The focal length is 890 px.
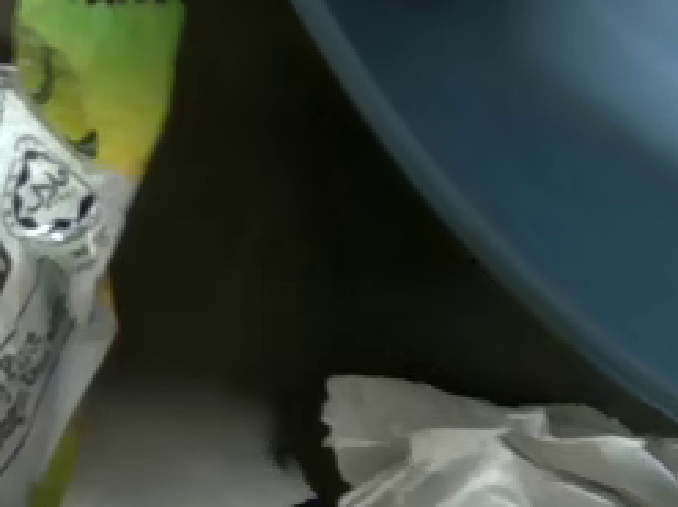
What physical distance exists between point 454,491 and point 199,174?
51mm

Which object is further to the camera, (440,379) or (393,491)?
(440,379)

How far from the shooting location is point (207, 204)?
12.2cm

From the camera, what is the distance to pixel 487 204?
80 millimetres

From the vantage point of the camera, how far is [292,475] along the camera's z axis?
0.127 metres

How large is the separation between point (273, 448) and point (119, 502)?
2.3 centimetres

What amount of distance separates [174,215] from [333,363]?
3.0cm

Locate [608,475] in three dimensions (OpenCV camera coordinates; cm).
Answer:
(3.0, 2.6, 11.4)

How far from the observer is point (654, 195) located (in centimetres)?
12.6

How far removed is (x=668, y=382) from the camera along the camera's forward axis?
3.18 inches

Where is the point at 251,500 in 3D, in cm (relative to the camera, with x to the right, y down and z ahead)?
(-1.3, 3.5, 12.6)

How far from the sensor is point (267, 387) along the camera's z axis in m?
0.125

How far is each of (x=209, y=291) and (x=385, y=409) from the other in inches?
1.14

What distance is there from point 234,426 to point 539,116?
0.186 feet

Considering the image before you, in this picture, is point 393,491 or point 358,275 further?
point 358,275

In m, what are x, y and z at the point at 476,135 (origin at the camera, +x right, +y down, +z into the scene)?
(0.013, -0.012, 0.096)

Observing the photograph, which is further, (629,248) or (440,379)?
(440,379)

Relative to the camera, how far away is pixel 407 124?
0.075m

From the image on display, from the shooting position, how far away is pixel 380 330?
0.419ft

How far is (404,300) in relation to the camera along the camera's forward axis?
0.128 metres

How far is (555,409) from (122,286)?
5.8 centimetres
